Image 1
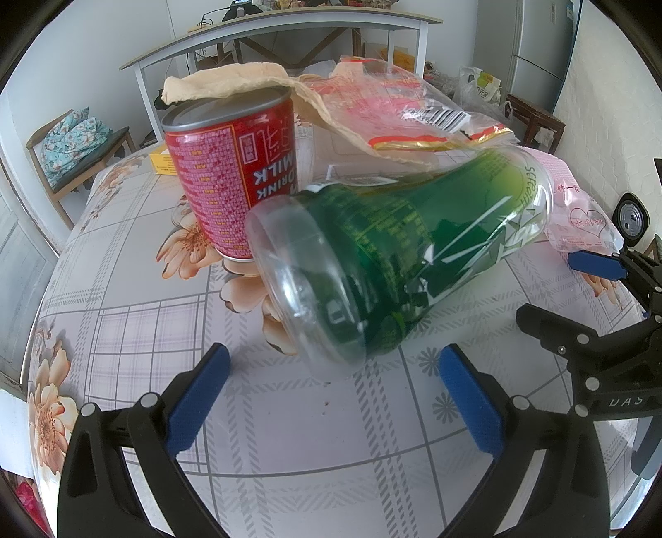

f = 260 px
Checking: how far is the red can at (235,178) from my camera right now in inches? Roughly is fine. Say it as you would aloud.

Four inches.

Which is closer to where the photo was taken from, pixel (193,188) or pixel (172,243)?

Pixel (193,188).

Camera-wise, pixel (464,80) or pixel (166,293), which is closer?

Pixel (166,293).

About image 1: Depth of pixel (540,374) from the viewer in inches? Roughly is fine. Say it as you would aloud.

Five inches.

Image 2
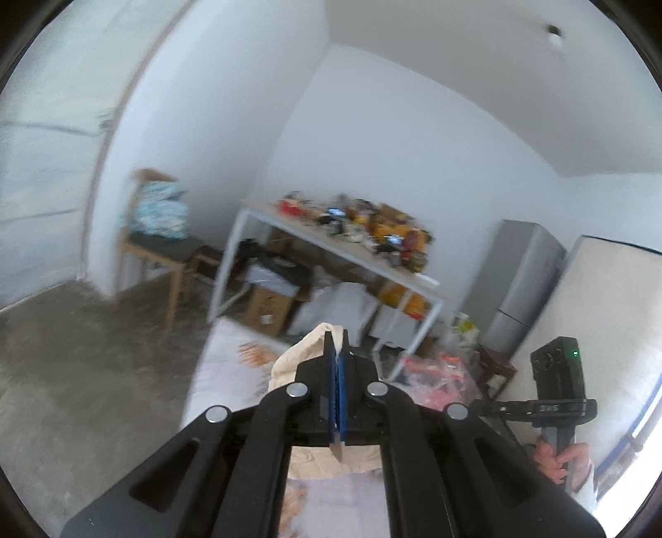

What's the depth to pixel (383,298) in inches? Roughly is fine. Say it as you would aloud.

Eighty-three inches.

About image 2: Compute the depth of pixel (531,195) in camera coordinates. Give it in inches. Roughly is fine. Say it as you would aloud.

Eighty-eight inches.

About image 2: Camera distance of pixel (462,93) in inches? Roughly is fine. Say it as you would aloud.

Seventy-eight inches.

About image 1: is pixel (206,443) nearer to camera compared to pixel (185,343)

Yep.

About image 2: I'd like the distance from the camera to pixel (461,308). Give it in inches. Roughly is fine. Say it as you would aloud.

One hundred inches.

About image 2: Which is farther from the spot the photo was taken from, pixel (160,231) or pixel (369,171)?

Pixel (369,171).

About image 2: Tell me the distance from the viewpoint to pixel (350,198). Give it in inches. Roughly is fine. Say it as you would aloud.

Ninety-three inches.

